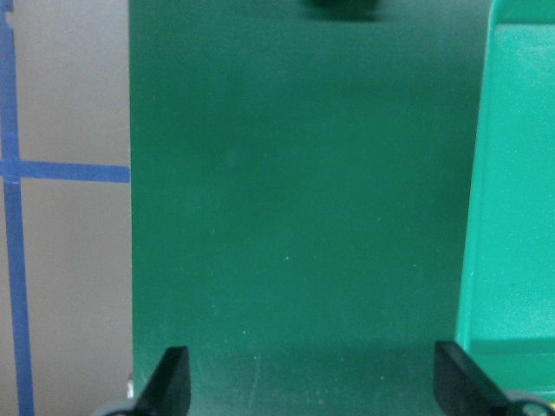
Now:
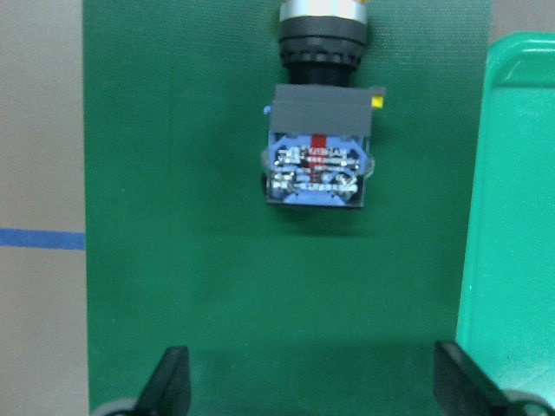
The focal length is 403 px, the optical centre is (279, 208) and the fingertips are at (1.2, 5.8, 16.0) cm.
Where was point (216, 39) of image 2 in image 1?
out of view
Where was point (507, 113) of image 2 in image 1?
[511, 50]
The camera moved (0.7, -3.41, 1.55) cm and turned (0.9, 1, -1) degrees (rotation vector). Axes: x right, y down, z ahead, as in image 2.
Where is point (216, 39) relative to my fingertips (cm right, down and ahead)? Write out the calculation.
Same point in image 1: out of view, so can't triangulate
Depth ≈ 15.1 cm
Right of the camera = (x − centre x) × depth ÷ focal length = (216 − 279) × 15.1 ÷ 403 = -2.4 cm
Down from the camera = (y − centre y) × depth ÷ focal length = (39 − 208) × 15.1 ÷ 403 = -6.3 cm
From the fingertips = (right, down, depth) − fingertips = (-2.4, -6.3, 15.1) − (1.2, 5.8, 16.0) = (-3.6, -12.1, -0.9) cm
Between the fingers? no
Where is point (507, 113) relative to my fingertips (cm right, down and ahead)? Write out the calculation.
Same point in image 1: (511, 50)
Lens distortion: small
Without the rotation = (511, 50) rotated by (-0.9, -1, 1) degrees = (503, 63)
Parallax in y = 63 − 113 = -50 px
Pixels from centre = 63 − 208 = -145 px
Depth = (focal length × move down − pixels from centre × move ahead) ÷ parallax = (403 × (-3.41) − (-145) × 1.55) ÷ (-50) = (-1374.23 − (-224.75)) ÷ (-50) = -1149.48 ÷ (-50) = 23.0 cm
Right of the camera = (x − centre x) × depth ÷ focal length = (507 − 279) × 23.0 ÷ 403 = 13.0 cm
Down from the camera = (y − centre y) × depth ÷ focal length = (113 − 208) × 23.0 ÷ 403 = -5.4 cm
From the fingertips = (right, down, depth) − fingertips = (13.0, -5.4, 23.0) − (1.2, 5.8, 16.0) = (11.8, -11.2, 7.0) cm
Between the fingers? no
